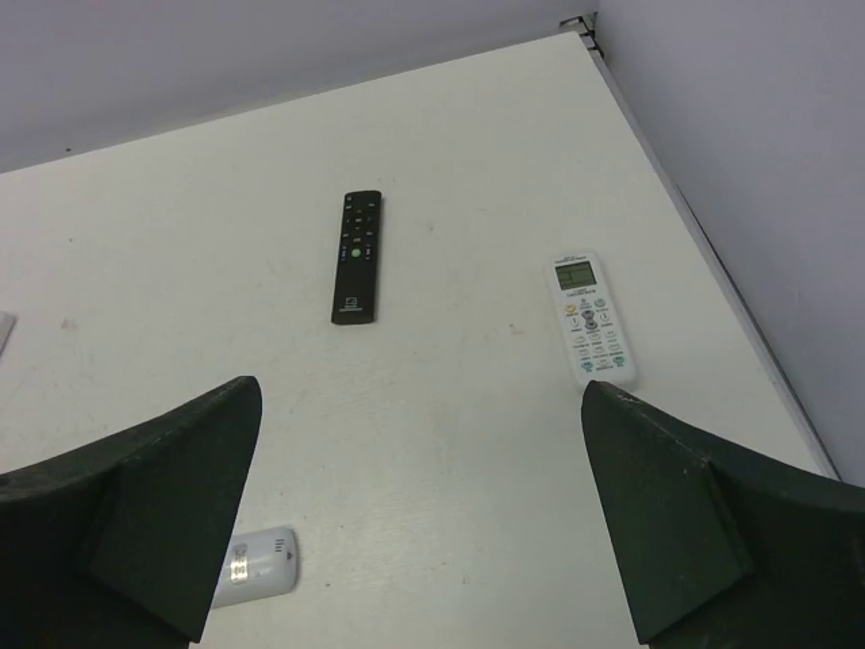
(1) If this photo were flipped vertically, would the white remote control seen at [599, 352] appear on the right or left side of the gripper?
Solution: right
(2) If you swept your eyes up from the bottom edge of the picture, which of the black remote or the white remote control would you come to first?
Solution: the white remote control
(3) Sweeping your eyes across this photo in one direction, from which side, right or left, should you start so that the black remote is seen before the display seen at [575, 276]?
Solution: left
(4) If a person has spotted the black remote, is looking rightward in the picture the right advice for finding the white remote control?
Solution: yes
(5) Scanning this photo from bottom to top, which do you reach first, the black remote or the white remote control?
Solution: the white remote control
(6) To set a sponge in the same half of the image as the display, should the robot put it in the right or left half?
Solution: right
